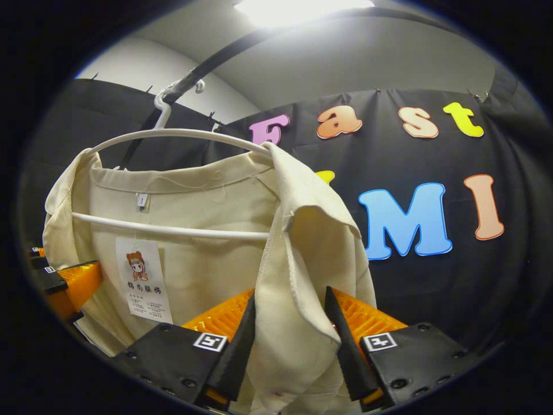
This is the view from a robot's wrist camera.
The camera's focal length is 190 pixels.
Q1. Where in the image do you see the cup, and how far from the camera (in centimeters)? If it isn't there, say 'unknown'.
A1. unknown

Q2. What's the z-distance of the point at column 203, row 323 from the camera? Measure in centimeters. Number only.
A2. 8.0

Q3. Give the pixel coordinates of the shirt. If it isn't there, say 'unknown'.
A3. column 201, row 265

